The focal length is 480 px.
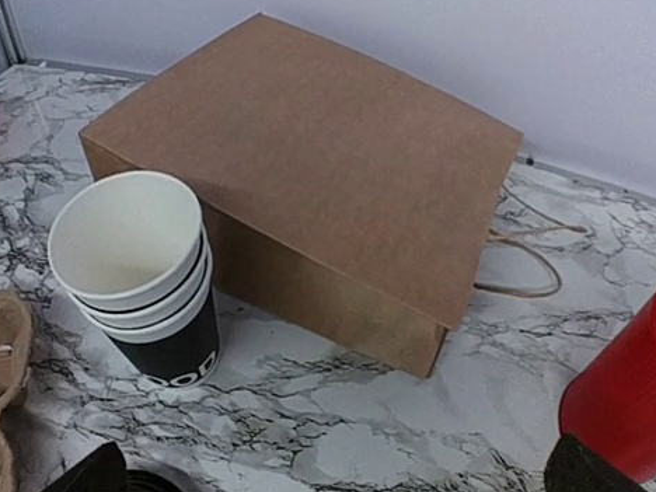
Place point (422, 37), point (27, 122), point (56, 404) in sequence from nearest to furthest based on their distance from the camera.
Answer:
point (56, 404) → point (422, 37) → point (27, 122)

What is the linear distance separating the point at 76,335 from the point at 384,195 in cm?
27.1

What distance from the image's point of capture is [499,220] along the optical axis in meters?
0.457

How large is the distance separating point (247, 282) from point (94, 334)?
13.7cm

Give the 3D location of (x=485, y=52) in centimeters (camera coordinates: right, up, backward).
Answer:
(16.8, 20.6, -47.0)

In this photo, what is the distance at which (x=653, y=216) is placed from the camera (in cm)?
47.1

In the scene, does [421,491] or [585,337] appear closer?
[421,491]

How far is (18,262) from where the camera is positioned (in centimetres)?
40.2

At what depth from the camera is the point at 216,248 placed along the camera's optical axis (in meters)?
0.348

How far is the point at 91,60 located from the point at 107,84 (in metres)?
0.105

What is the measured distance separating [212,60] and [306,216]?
0.204 metres

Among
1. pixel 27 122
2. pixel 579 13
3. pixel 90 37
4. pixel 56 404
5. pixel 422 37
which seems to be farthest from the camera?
pixel 90 37

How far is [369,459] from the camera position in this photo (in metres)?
0.306

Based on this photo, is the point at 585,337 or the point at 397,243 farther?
the point at 585,337

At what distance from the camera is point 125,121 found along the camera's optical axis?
0.349 m

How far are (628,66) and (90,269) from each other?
0.519 meters

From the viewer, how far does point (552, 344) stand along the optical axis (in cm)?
36.7

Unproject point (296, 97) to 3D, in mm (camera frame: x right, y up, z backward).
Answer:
(-28, 128, -406)

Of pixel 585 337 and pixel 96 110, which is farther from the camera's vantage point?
pixel 96 110

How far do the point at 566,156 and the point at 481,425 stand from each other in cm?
35.5

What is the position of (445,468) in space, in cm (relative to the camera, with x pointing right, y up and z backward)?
(8.0, -15.3, -30.2)

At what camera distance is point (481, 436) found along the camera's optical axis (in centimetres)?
31.7

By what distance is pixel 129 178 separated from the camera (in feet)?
0.874
